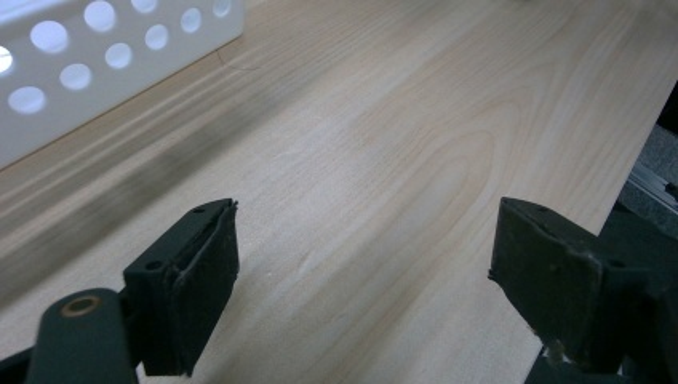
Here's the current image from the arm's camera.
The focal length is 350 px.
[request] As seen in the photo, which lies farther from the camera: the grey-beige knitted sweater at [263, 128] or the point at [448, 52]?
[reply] can't see any grey-beige knitted sweater
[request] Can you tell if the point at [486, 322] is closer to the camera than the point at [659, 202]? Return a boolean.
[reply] true
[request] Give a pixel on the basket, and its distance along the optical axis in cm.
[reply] [96, 64], 11.4 cm
